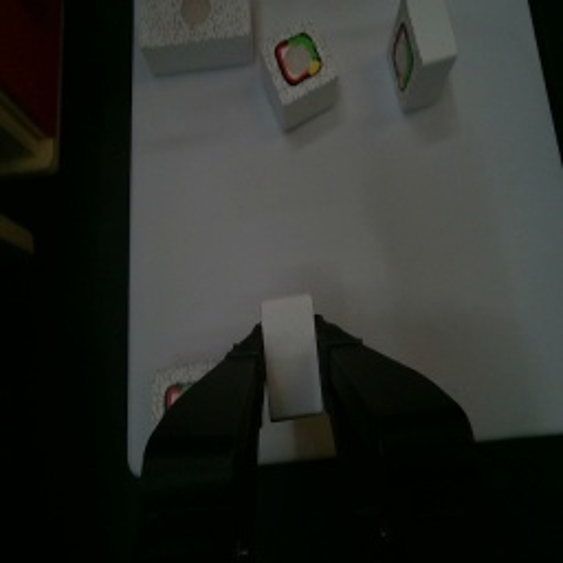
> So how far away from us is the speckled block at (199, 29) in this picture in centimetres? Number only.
18.7
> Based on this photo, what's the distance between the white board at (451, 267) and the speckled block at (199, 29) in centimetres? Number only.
16.8
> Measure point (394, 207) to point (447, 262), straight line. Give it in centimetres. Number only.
3.6
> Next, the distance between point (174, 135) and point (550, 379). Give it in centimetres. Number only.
22.8
